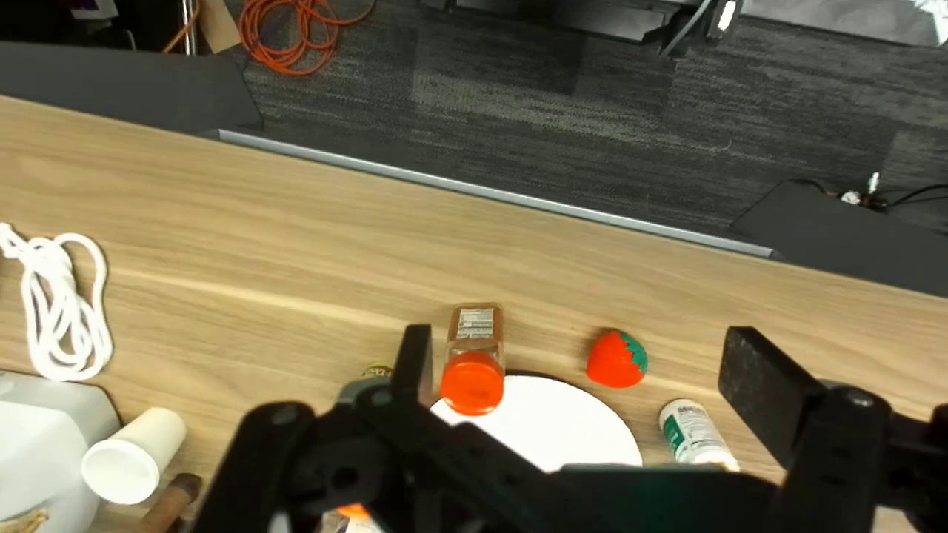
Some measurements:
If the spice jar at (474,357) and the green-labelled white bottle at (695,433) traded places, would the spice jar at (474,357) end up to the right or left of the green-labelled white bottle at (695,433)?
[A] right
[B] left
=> [A] right
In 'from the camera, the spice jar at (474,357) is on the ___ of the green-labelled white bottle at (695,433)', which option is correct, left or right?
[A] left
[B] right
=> [A] left
